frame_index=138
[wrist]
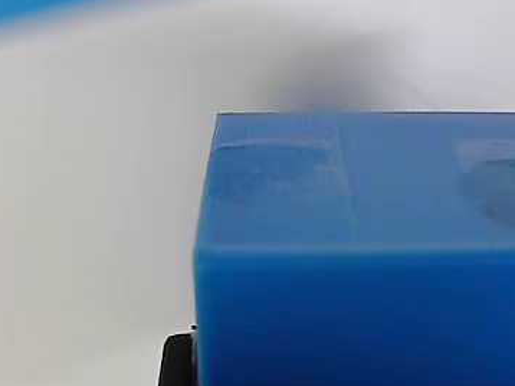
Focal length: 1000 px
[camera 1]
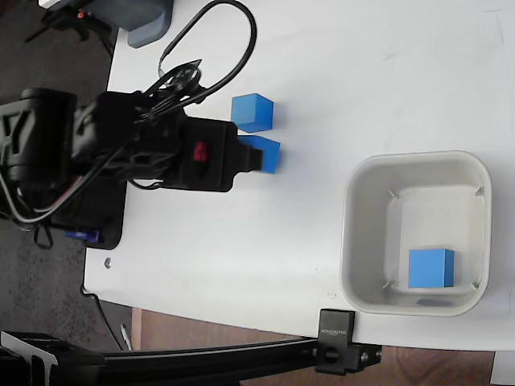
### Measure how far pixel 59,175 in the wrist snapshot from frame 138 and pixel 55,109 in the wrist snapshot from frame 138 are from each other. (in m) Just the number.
0.014

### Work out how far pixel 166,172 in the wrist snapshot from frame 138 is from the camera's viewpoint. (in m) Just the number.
0.209

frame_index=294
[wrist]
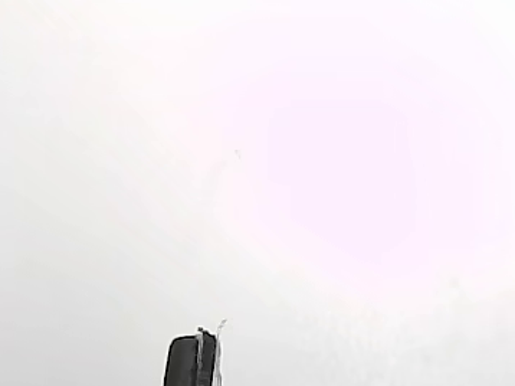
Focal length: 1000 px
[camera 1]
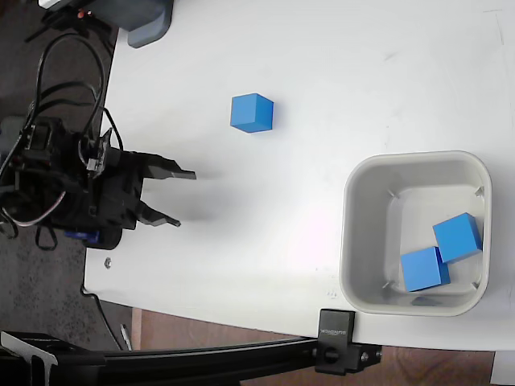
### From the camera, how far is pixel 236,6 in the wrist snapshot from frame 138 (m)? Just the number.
0.200

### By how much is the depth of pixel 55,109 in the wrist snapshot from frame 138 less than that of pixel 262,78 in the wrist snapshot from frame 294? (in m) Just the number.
0.092

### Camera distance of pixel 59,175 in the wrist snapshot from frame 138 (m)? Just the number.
0.203

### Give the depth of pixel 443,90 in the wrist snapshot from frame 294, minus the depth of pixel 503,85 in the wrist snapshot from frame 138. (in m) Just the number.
0.071

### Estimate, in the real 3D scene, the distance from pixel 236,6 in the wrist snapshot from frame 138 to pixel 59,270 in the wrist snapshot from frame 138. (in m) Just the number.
0.068

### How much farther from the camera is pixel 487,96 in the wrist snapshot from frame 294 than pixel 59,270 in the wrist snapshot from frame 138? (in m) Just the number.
0.083

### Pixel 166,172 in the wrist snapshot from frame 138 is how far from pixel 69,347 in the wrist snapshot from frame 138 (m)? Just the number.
0.046

